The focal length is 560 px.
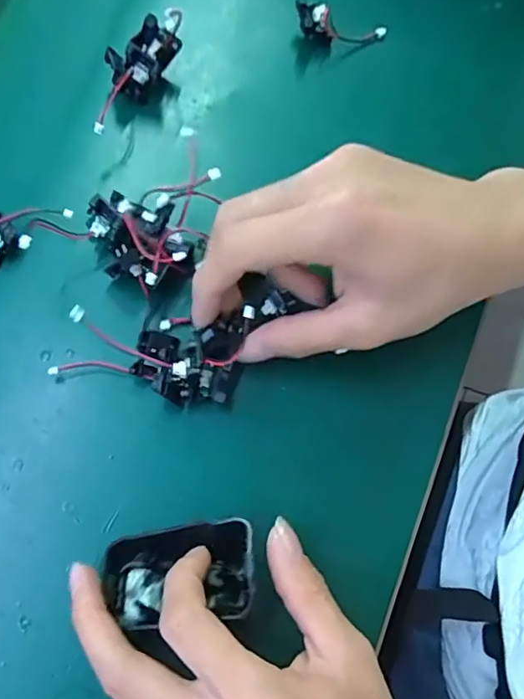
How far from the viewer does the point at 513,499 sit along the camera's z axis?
0.372 m

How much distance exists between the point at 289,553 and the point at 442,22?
1.082 feet

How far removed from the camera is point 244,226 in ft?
0.783

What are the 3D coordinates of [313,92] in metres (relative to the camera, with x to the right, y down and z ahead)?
(0.025, -0.141, 0.369)

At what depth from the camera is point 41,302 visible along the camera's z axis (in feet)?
0.939

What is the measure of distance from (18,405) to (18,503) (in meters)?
0.049

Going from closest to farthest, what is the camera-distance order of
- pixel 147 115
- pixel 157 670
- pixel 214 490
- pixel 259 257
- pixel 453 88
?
1. pixel 157 670
2. pixel 259 257
3. pixel 214 490
4. pixel 147 115
5. pixel 453 88

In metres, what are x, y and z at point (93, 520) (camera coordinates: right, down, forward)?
(-0.083, 0.085, 0.251)

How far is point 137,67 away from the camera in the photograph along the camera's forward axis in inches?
12.86

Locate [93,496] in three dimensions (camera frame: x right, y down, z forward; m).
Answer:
(-0.084, 0.074, 0.256)

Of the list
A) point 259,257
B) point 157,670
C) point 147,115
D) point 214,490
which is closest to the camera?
point 157,670

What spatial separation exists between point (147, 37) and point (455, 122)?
7.20 inches

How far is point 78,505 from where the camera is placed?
9.94 inches

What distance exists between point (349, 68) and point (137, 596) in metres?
0.321

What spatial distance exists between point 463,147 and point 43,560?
333mm

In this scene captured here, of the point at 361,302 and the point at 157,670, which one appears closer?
the point at 157,670

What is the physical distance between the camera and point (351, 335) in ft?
0.852

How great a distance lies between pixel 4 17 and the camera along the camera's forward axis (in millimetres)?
373

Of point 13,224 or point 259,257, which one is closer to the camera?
point 259,257

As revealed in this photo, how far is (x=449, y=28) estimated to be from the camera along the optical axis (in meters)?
0.390

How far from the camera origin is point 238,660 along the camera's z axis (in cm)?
18.4

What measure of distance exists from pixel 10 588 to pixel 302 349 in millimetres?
177

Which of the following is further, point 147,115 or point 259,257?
point 147,115
